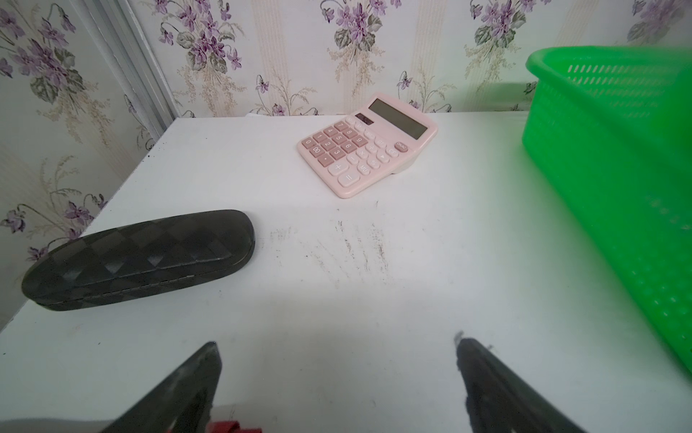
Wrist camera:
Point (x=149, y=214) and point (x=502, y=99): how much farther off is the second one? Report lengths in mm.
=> 163mm
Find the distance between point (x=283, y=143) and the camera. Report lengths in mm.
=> 342mm
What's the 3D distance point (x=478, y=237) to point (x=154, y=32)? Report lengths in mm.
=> 492mm
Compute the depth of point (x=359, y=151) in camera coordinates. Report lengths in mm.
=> 291mm
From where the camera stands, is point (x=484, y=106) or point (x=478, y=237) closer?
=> point (x=478, y=237)
